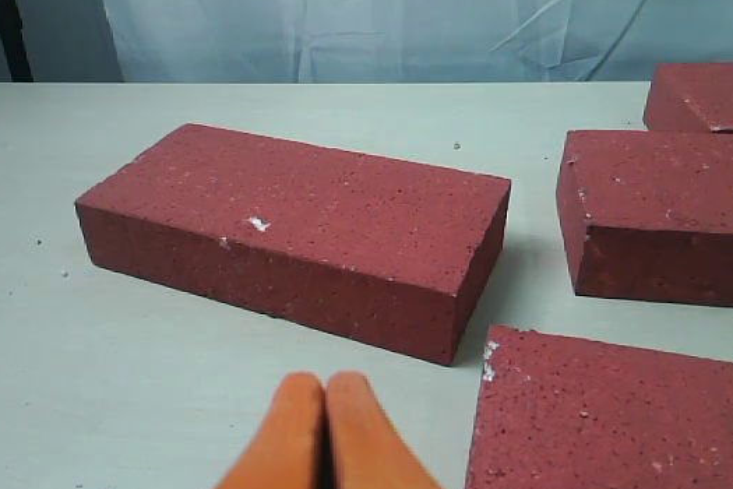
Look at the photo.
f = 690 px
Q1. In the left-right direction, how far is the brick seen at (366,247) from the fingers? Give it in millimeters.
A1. Right 24 millimeters

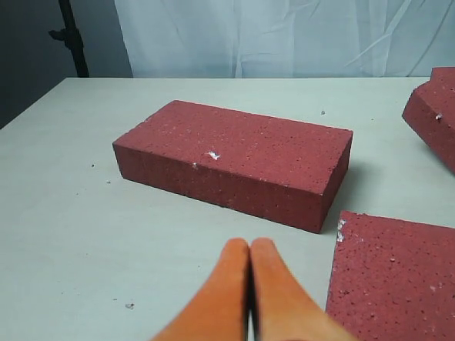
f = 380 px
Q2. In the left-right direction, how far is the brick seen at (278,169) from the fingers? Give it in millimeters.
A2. Right 30 millimeters

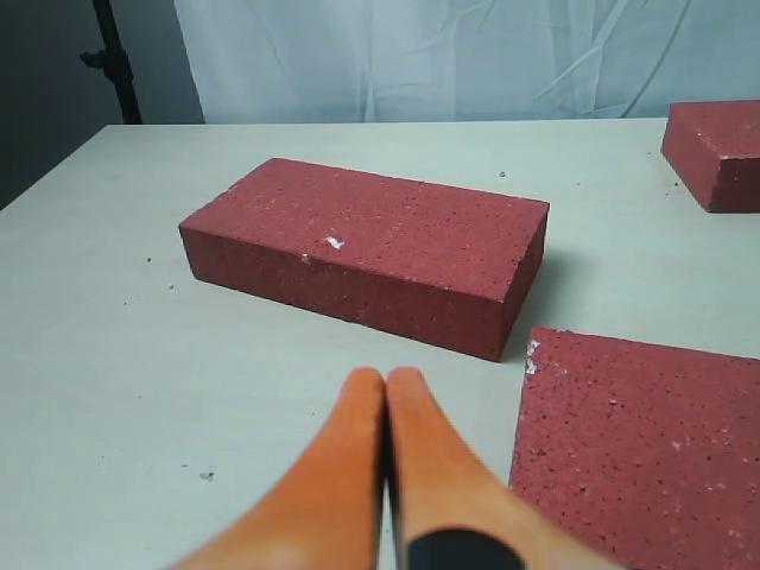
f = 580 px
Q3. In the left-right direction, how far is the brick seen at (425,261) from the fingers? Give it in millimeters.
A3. Right 27 millimeters

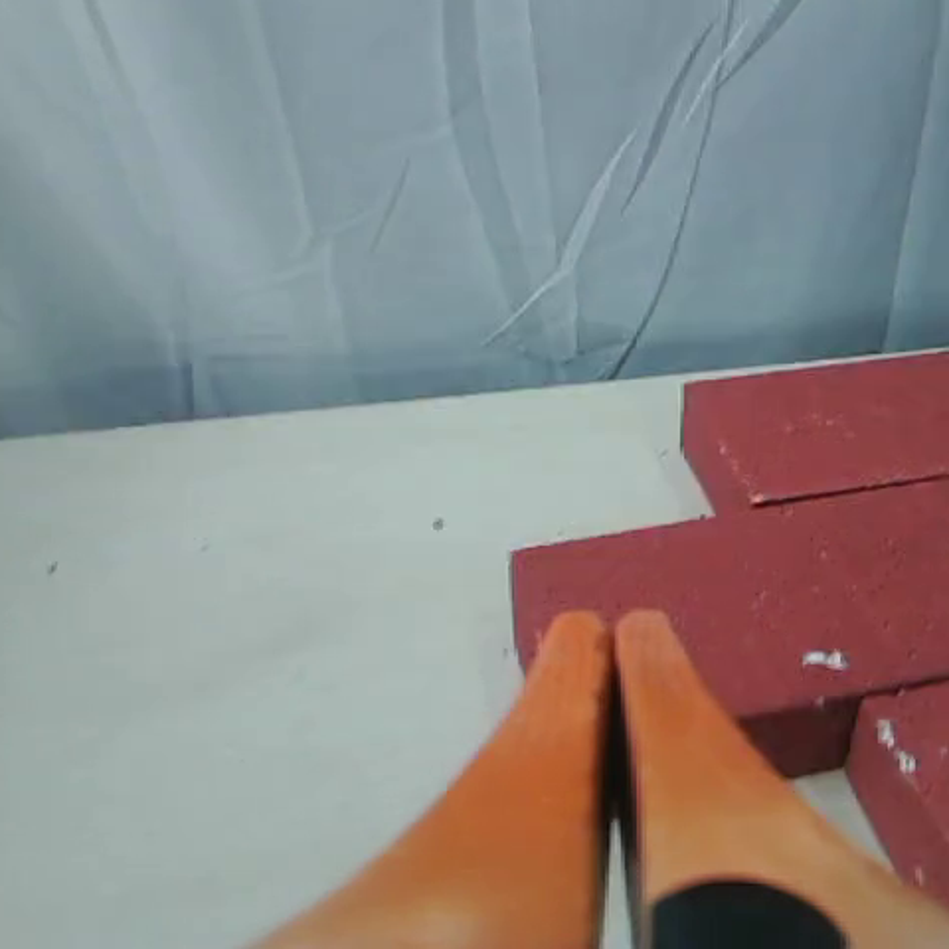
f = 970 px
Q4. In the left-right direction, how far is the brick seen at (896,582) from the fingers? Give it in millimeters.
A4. Right 131 millimeters

